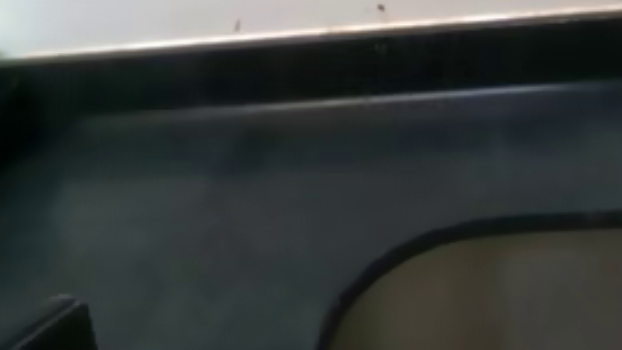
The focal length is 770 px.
The real-world distance between point (80,38) and point (611,264) is approximately 15.6 in.
The camera sees point (371,141) at a depth of 18.3 in.
Point (371,141) and point (40,292) are 7.5 in apart.
The vector from point (238,61) to point (462,192) has a length of 8.0 in.
The depth of point (80,38) exceeds that of point (548,110) by 4.7 in.
Of point (238,61) and point (462,192), the camera is farther from point (238,61).
Point (40,292) lies at roughly 16.2 in from the camera.
The distance between the camera and point (611,264) comes out to 14.3 in.
